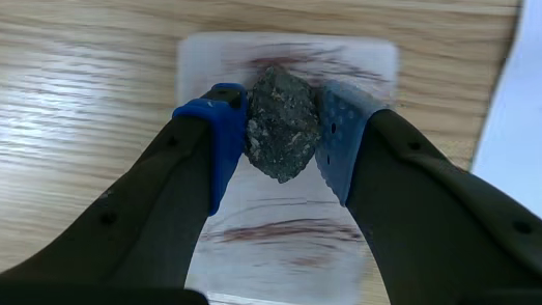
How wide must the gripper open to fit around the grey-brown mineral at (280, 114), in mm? About 23 mm
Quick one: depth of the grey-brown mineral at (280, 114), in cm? About 12.9 cm
